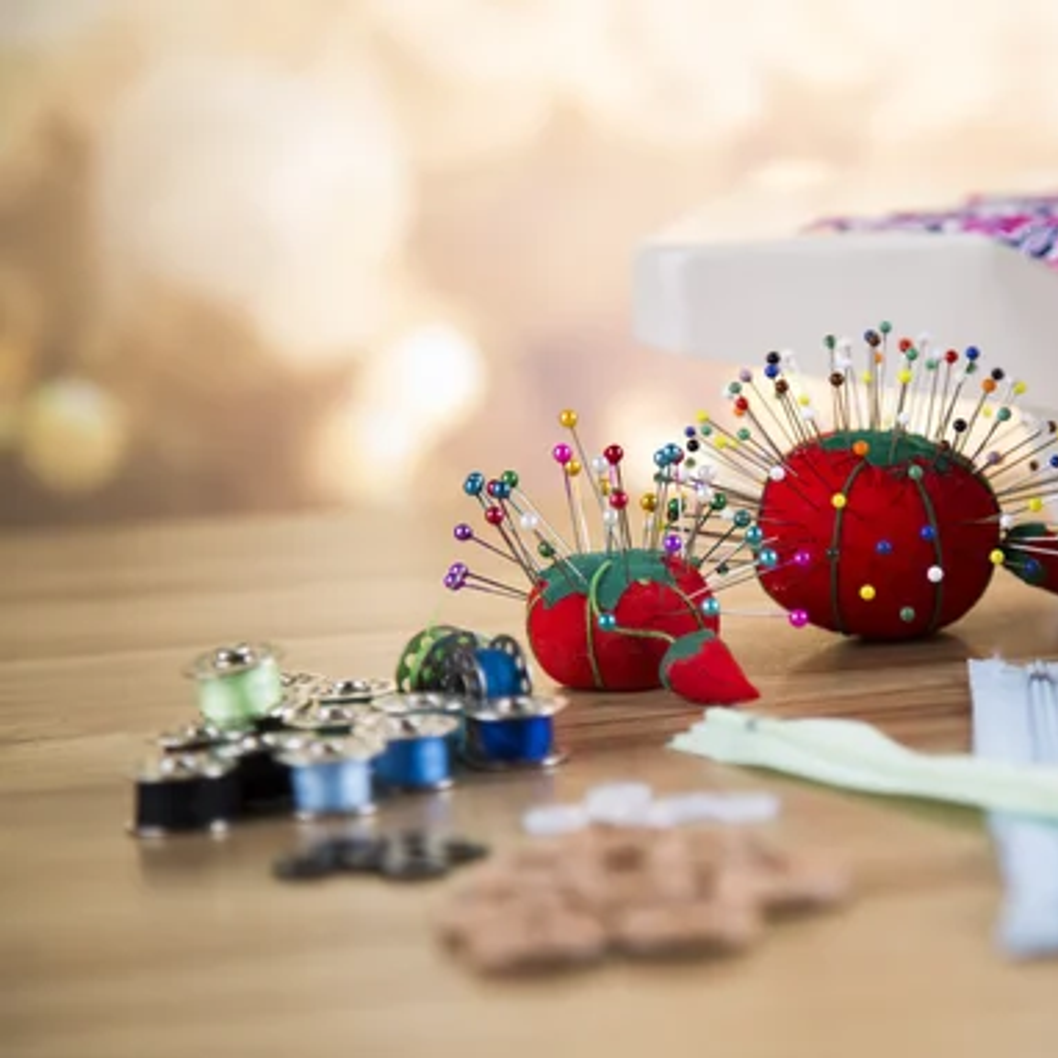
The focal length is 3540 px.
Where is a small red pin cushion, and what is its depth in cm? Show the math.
Location: (610, 580)
Opposite edges: (469, 474), (751, 699)
Apparent size = √((751 − 469)² + (699 − 474)²) = 361 px
Actual size ≈ 8.6 cm
Depth = focal length × actual size ÷ apparent size = 3540 × 8.6 ÷ 361 = 84.3 cm
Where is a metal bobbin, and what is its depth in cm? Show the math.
Location: (184, 796)
Opposite edges: (134, 807), (239, 782)
Apparent size = √((239 − 134)² + (807 − 782)²) = 108 px
Actual size ≈ 2.3 cm
Depth = focal length × actual size ÷ apparent size = 3540 × 2.3 ÷ 108 = 75.4 cm
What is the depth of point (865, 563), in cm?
88.1
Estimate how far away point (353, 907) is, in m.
0.683
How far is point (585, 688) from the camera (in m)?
0.858
